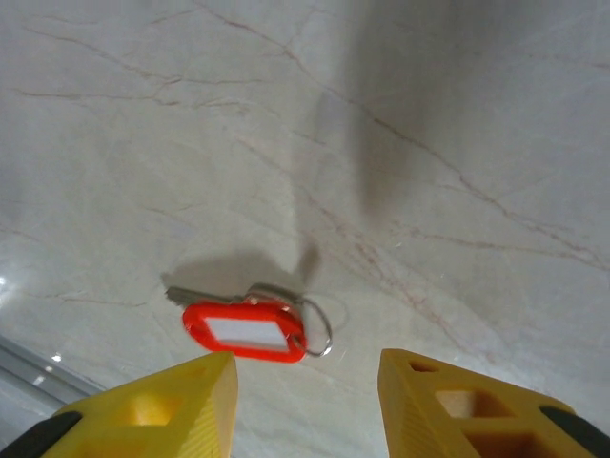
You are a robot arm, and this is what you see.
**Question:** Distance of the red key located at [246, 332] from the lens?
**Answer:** 12.0 centimeters.

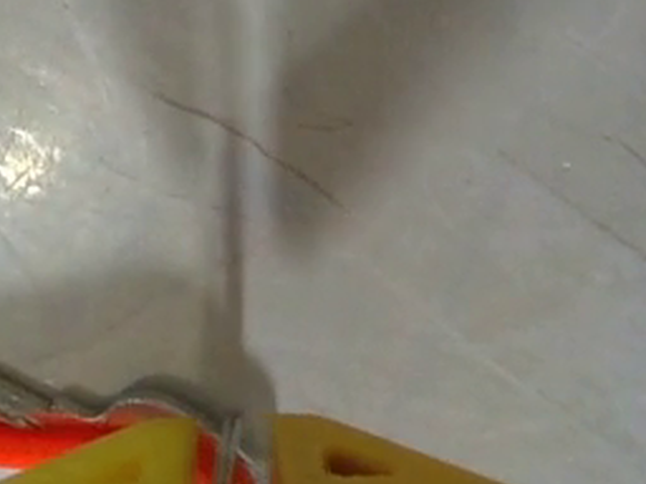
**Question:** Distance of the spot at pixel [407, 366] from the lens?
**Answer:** 10.0 centimeters.

